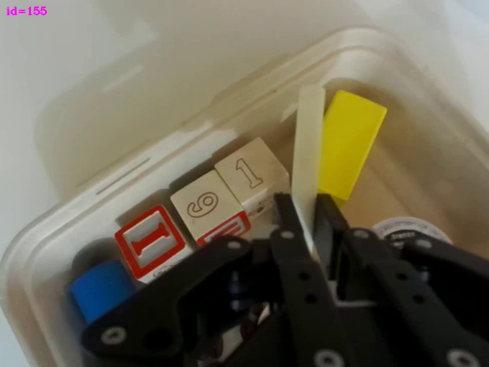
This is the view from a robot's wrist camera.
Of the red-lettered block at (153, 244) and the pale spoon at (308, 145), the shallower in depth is the pale spoon.
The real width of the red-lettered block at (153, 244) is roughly 3 centimeters.
